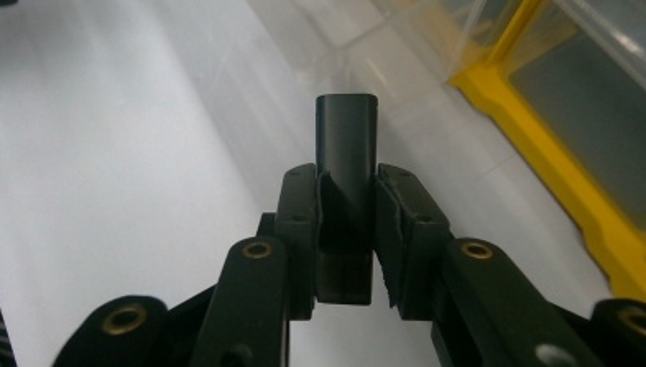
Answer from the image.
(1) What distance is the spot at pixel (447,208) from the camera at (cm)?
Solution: 20.4 centimetres
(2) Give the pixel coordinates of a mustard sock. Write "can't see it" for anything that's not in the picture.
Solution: can't see it
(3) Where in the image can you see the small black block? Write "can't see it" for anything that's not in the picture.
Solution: (346,153)
